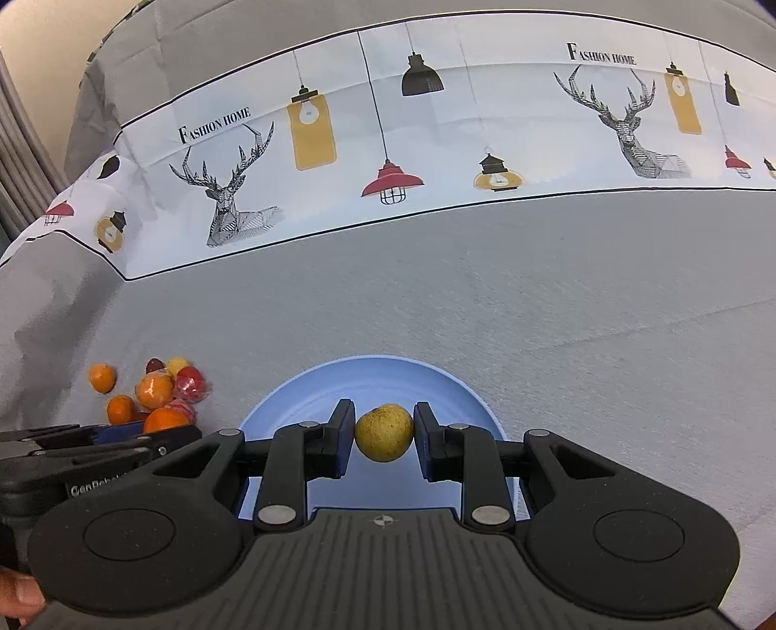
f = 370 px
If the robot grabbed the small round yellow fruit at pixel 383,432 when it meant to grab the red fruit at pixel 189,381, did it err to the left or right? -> right
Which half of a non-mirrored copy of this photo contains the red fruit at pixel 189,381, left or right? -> left
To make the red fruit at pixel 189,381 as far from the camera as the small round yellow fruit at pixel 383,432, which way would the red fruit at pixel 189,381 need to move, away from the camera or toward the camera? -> toward the camera
